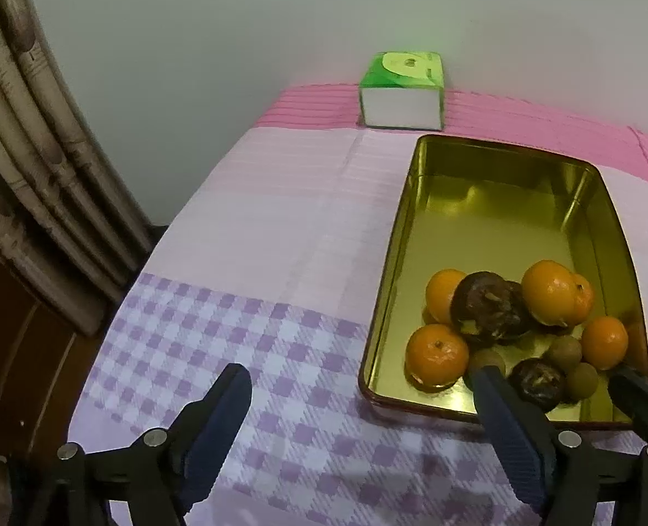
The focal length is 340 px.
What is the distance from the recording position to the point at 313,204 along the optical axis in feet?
1.036

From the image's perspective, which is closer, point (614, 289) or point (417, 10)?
point (614, 289)

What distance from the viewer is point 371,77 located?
1.154 ft

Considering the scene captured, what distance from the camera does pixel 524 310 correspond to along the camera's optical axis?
17.5 cm

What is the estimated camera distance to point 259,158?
385mm

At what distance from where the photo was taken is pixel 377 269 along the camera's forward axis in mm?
257

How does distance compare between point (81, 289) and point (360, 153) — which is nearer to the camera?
point (360, 153)

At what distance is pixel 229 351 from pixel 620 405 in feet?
0.793

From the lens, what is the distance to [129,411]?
0.721ft

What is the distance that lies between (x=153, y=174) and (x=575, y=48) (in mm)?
961

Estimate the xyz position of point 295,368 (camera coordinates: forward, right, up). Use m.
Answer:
(0.220, -0.020, -0.070)

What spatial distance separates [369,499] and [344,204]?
0.240 m

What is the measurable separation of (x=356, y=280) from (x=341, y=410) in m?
0.098

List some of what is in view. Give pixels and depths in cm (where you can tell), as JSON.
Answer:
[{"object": "gold metal tray", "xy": [502, 191], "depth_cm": 28.5}, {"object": "curtain", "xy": [29, 152]}]

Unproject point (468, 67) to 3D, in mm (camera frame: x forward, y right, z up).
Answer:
(389, 195, 280)

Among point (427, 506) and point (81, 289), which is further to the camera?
point (81, 289)

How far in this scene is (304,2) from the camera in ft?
1.257

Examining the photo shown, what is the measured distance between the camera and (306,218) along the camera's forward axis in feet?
1.003
